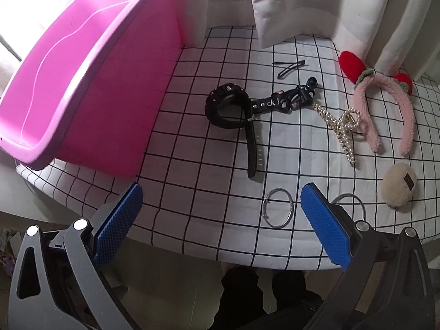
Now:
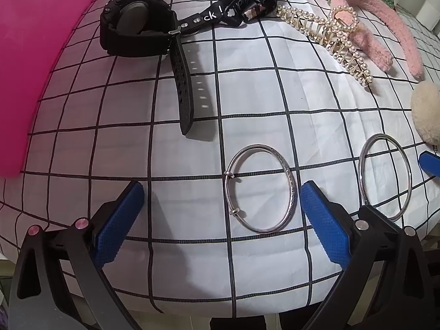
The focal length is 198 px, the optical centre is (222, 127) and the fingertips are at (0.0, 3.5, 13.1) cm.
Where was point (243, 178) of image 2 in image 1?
[271, 201]
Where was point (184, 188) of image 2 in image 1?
[244, 201]
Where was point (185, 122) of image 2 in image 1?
[251, 172]
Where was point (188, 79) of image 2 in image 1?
[255, 148]
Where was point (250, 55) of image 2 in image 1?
[289, 137]
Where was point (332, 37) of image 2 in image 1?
[339, 130]
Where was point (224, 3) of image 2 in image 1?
[281, 96]
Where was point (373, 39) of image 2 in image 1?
[372, 127]
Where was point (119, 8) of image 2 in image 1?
[220, 98]
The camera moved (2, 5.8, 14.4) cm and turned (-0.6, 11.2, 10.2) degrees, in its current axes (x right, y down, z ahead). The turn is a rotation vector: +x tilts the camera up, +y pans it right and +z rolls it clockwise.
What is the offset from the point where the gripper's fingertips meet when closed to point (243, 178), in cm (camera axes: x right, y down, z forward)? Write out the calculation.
Match in image 1: (271, 201)
Lens distortion: too large to triangulate
Depth by eye ≈ 11.7 cm
Right of the camera = (x - centre x) * depth / focal length = (243 - 222) * 11.7 / 198 = 1.2 cm
Down from the camera = (y - centre y) * depth / focal length = (178 - 127) * 11.7 / 198 = 3.0 cm
From the fingertips = (right, down, depth) - fingertips = (1.2, 3.0, 11.7) - (0.0, 3.5, 13.1) = (1.2, -0.5, -1.4) cm
Between the fingers? yes
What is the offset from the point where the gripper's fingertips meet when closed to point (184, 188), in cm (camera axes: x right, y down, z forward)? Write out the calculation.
Match in image 1: (244, 201)
Lens distortion: too large to triangulate
Depth by eye ≈ 11.4 cm
Right of the camera = (x - centre x) * depth / focal length = (184 - 222) * 11.4 / 198 = -2.2 cm
Down from the camera = (y - centre y) * depth / focal length = (188 - 127) * 11.4 / 198 = 3.5 cm
From the fingertips = (right, down, depth) - fingertips = (-2.2, 3.5, 11.4) - (0.0, 3.5, 13.1) = (-2.2, 0.0, -1.7) cm
Between the fingers? maybe
